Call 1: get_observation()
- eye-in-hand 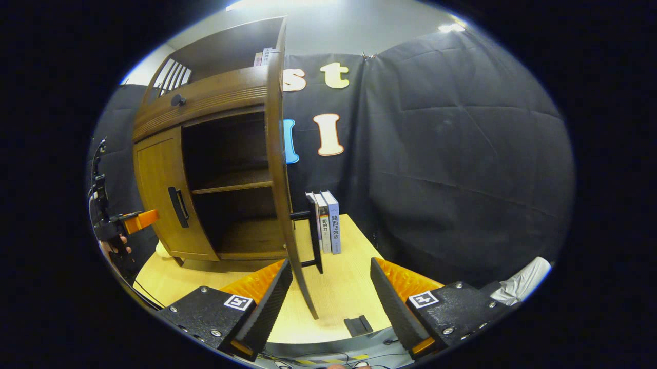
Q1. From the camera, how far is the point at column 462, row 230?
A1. 45.6cm.

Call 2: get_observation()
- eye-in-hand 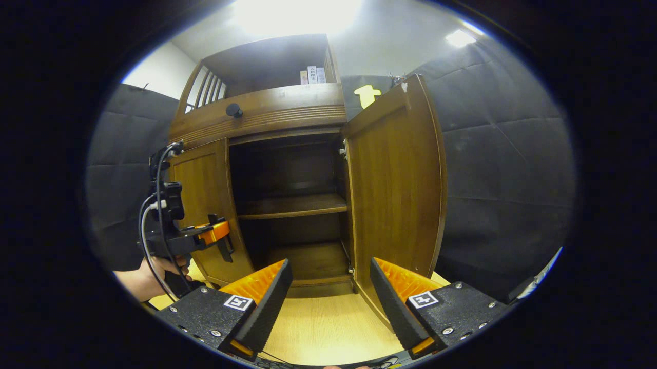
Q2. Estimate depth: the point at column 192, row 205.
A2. 33.3cm.

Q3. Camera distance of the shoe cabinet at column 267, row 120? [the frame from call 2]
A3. 33.2cm.

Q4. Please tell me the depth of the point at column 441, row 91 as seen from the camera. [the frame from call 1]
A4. 42.5cm.

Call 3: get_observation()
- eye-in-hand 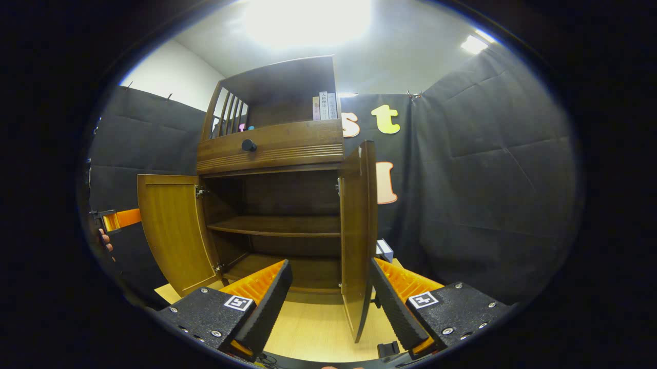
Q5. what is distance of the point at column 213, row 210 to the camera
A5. 54.1cm.

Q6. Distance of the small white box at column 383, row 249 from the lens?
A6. 53.7cm.

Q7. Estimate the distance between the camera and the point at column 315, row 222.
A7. 58.1cm.

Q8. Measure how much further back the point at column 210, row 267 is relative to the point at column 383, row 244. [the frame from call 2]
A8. 12.9cm.

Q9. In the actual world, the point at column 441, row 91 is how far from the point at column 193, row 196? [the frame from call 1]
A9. 94.6cm.

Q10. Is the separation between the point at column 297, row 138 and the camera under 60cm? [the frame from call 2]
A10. Yes.

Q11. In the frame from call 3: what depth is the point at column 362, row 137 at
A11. 102.0cm.

